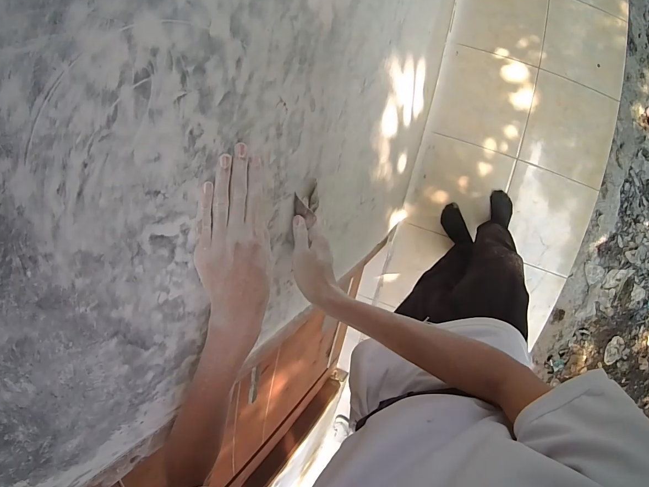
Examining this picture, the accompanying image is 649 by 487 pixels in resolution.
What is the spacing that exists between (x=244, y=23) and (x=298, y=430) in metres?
1.475

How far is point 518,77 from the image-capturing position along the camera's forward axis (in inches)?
42.95

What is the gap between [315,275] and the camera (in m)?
0.450

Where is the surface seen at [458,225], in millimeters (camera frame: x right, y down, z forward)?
(549, -67, 1317)

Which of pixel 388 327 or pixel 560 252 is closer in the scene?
pixel 388 327

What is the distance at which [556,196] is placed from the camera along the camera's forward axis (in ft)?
3.750

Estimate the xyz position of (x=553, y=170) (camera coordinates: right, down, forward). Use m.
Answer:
(0.928, -0.282, 1.121)

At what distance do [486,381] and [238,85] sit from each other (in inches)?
16.24

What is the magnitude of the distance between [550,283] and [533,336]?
28.1 cm

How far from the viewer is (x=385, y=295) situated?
5.103 ft

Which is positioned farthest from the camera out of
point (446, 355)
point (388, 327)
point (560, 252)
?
point (560, 252)

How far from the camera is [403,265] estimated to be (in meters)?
1.486

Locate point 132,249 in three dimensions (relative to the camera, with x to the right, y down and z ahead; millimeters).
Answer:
(-157, 8, 246)

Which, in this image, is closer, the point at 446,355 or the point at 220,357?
the point at 220,357

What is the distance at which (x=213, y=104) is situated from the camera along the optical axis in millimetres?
271

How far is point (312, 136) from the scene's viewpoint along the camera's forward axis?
467 mm

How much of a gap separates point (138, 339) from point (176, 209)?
0.434 ft

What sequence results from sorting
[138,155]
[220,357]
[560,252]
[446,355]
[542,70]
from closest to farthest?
[138,155]
[220,357]
[446,355]
[542,70]
[560,252]

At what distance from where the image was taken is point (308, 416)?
4.675 ft

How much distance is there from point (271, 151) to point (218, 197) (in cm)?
10.6

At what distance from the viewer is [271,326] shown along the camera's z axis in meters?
0.576

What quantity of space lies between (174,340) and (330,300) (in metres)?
0.205
